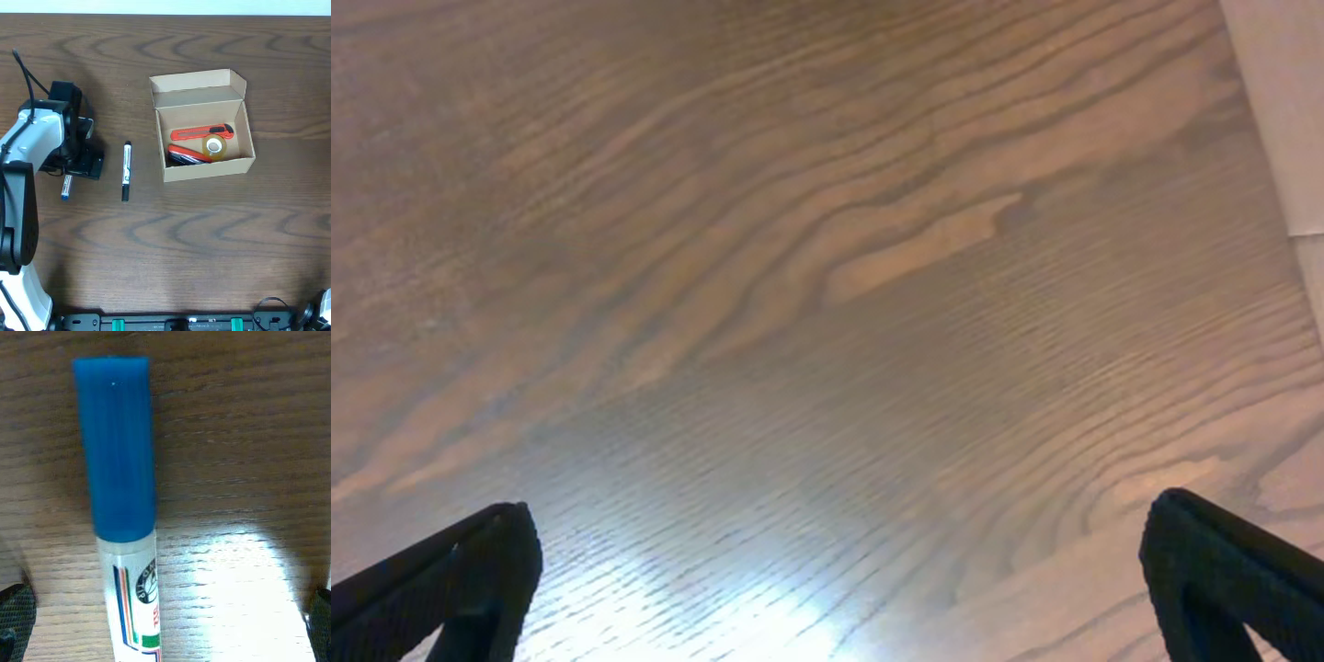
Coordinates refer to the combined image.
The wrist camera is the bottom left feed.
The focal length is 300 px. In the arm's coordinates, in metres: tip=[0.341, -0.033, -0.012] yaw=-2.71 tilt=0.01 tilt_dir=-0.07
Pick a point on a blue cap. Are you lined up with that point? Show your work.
Blue cap: pixel (118, 455)
Where the gripper would land: (167, 602)
Error right in the image: about -0.010 m
Error up in the image: about 0.053 m
Image right, in the arm's axes = (cos(yaw), sin(yaw)) = (cos(-2.71), sin(-2.71)) = (-0.908, -0.418)
Image up, in the arm's axes = (-sin(yaw), cos(yaw)) = (0.418, -0.908)
Move = error right * image right + error up * image up = -0.010 * (-0.908, -0.418) + 0.053 * (0.418, -0.908) = (0.031, -0.044) m
Goal = tip + move = (0.341, -0.033) + (0.031, -0.044) = (0.372, -0.077) m
Length of the move = sqrt(0.031^2 + (-0.044)^2) = 0.054 m
Lined up (within 0.02 m)? 0.054 >= 0.02, so no
